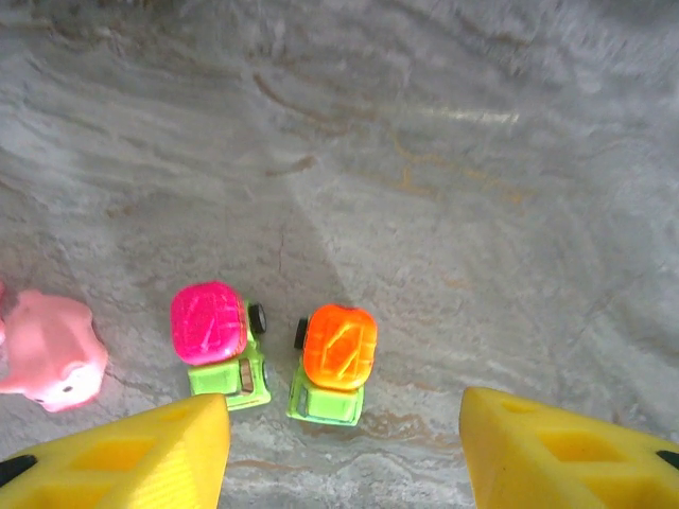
Is the statement 'the pink-topped car at pixel <218, 339> is to the left of the gripper, as the camera sees it' false or true?
A. true
B. false
A
To find the orange-topped car at pixel <337, 361> in the image after spotting the pink-topped car at pixel <218, 339>, should I look left or right?
A. left
B. right
B
